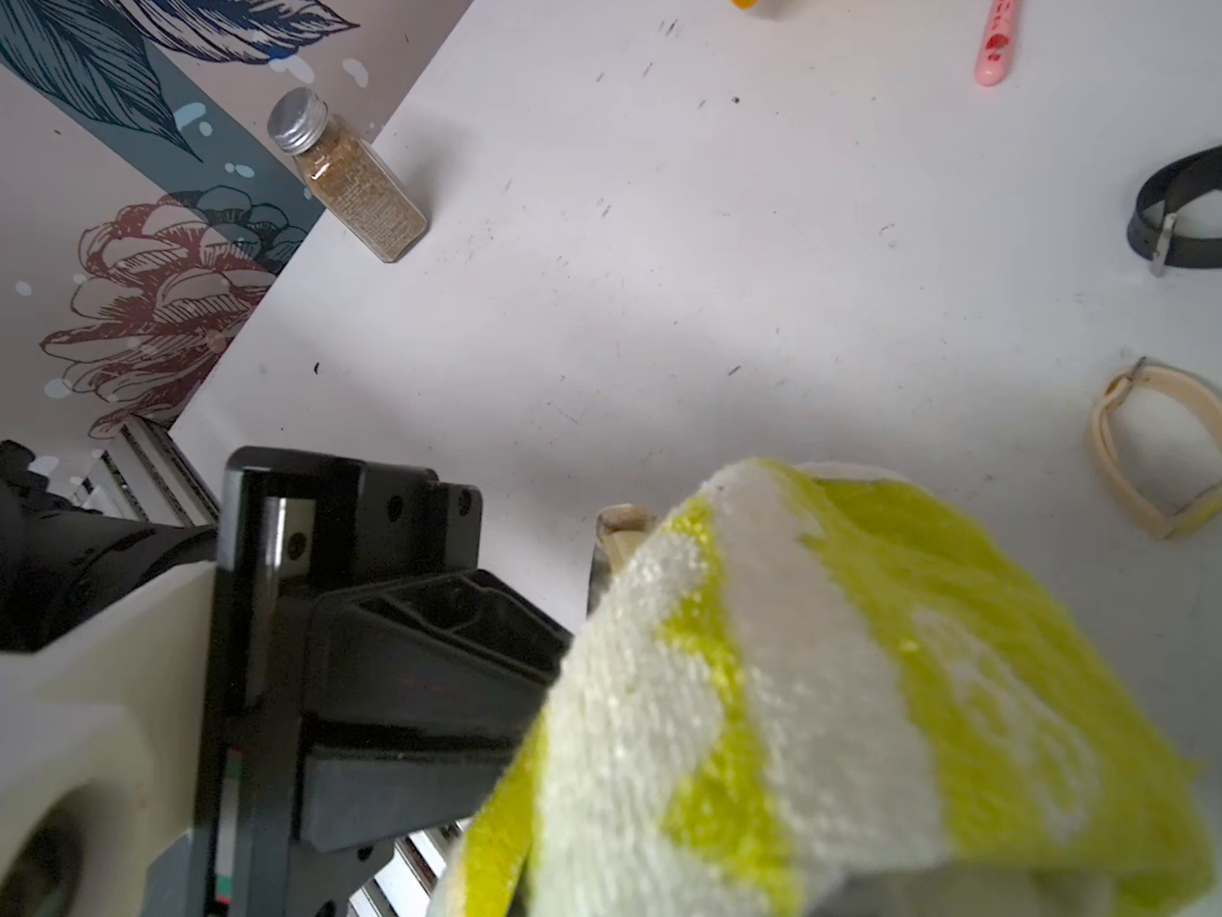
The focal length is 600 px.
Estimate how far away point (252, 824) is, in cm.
11.9
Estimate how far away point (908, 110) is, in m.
0.352
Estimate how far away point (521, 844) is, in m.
0.071
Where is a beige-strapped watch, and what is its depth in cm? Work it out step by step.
Location: (1167, 524)
Edges: (1115, 377), (1216, 514)
Apparent size = √((1216 - 1115)² + (514 - 377)²) = 170 px
Physical size ≈ 6.6 cm
Depth = focal length · physical size / apparent size = 600 · 6.6 / 170 = 23.3 cm
